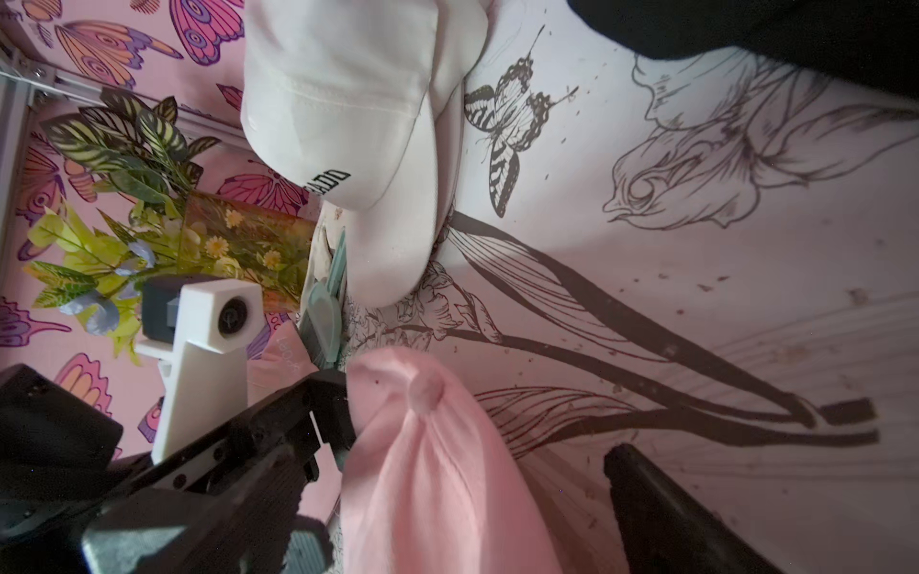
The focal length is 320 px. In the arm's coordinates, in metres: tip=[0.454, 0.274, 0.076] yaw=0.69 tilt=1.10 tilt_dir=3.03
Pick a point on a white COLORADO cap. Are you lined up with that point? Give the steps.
White COLORADO cap: at (348, 99)
Going straight down, the gripper lands at: (582, 438)
Offset right in the image ≈ -0.070 m
Offset up in the image ≈ 0.156 m
Image right, in the arm's axes = (cos(yaw), sin(yaw)) = (cos(0.69), sin(0.69)) = (0.771, 0.637)
Image up, in the arm's axes = (-sin(yaw), cos(yaw)) = (-0.637, 0.771)
Move = offset right × image right + offset up × image up = -0.070 × (0.771, 0.637) + 0.156 × (-0.637, 0.771) = (-0.153, 0.076) m
Target = tip + move = (0.454, 0.274) + (-0.153, 0.076) = (0.301, 0.350) m
Distance to move = √((-0.153)² + 0.076²) = 0.171 m
Lined up (within 0.02 m)? 0.171 ≥ 0.02, so no
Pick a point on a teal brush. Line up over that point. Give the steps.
Teal brush: at (326, 309)
Going straight down, the gripper lands at: (582, 438)
Offset right in the image ≈ -0.315 m
Offset up in the image ≈ 0.085 m
Image right, in the arm's axes = (cos(yaw), sin(yaw)) = (cos(0.69), sin(0.69)) = (0.771, 0.637)
Image up, in the arm's axes = (-sin(yaw), cos(yaw)) = (-0.637, 0.771)
Move = offset right × image right + offset up × image up = -0.315 × (0.771, 0.637) + 0.085 × (-0.637, 0.771) = (-0.297, -0.135) m
Target = tip + move = (0.454, 0.274) + (-0.297, -0.135) = (0.157, 0.139) m
Distance to move = √((-0.297)² + (-0.135)²) = 0.326 m
Already lined up (within 0.02 m)? 0.326 ≥ 0.02, so no
